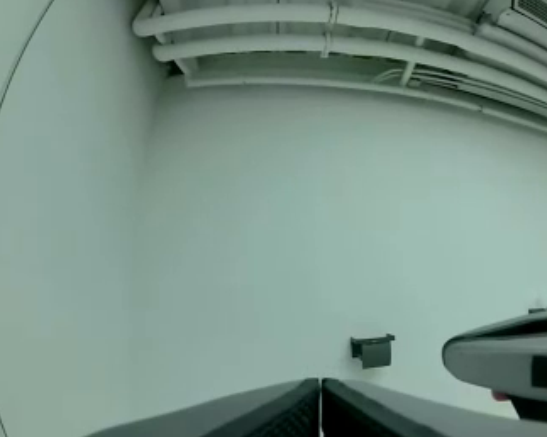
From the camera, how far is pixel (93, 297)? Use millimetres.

926 mm

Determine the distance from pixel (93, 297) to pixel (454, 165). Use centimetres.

199.7 cm

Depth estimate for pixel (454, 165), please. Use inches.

52.3 in

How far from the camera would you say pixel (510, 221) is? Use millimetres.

1170 mm

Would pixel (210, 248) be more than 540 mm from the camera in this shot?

yes

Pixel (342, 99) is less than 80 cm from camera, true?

no

